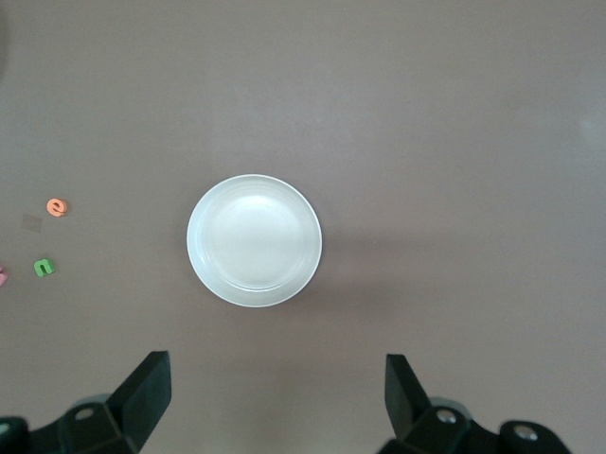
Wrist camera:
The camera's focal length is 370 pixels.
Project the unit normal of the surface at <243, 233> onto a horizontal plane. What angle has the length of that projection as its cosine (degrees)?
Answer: roughly 89°
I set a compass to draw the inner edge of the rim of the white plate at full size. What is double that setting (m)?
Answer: roughly 0.186 metres
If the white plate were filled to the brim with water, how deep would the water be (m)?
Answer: roughly 0.019 metres
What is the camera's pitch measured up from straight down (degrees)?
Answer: roughly 8°
